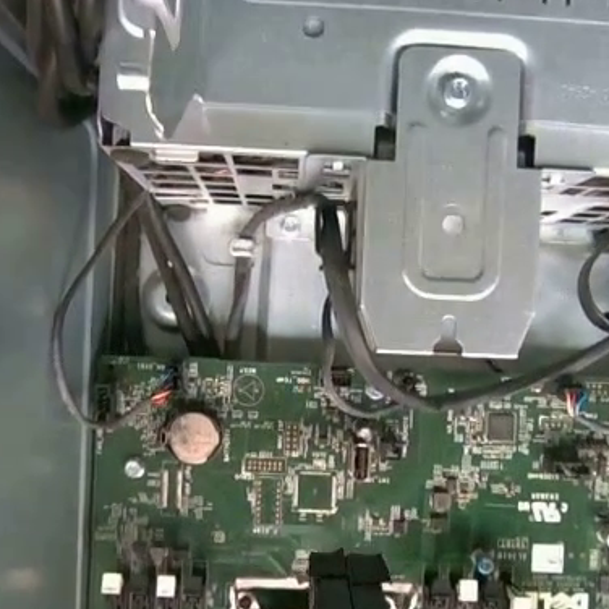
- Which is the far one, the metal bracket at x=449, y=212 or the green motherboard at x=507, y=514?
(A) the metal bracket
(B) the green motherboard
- B
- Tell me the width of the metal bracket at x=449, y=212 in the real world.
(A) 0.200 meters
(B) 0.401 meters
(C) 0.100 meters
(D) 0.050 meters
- D
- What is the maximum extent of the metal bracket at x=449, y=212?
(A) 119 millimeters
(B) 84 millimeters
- B
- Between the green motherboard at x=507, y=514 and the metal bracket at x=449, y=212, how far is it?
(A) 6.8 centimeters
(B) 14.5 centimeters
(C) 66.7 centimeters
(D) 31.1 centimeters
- B
